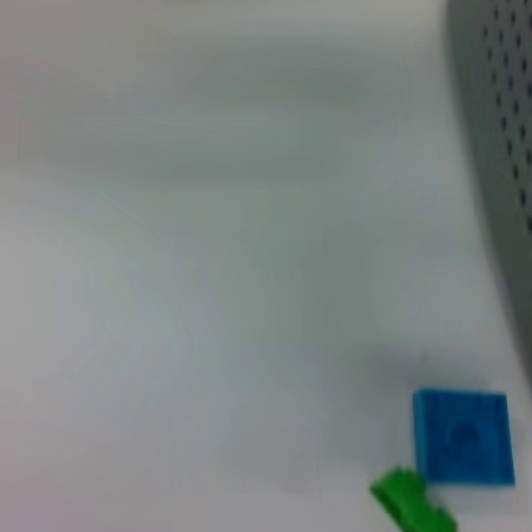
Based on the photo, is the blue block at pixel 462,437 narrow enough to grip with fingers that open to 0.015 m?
No
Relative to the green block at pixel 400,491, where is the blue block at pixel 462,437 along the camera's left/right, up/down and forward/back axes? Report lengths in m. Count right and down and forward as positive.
+0.025, -0.014, +0.016
